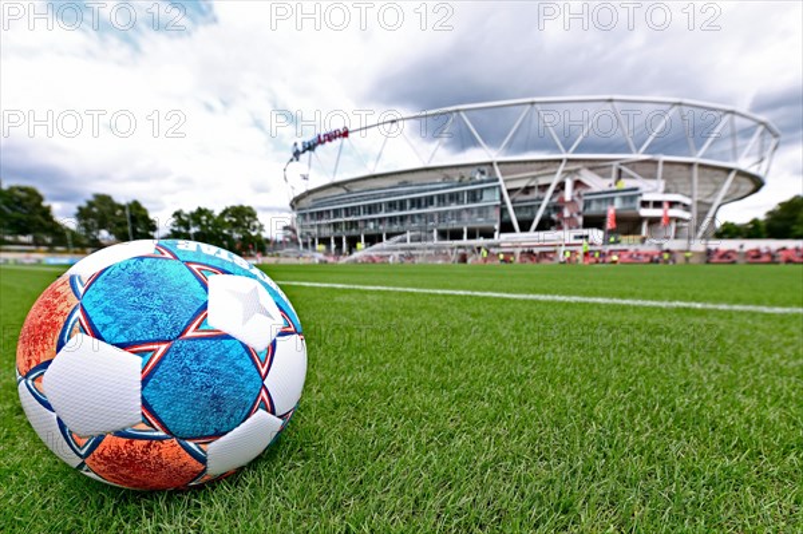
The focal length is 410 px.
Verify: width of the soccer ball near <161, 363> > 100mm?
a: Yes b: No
a
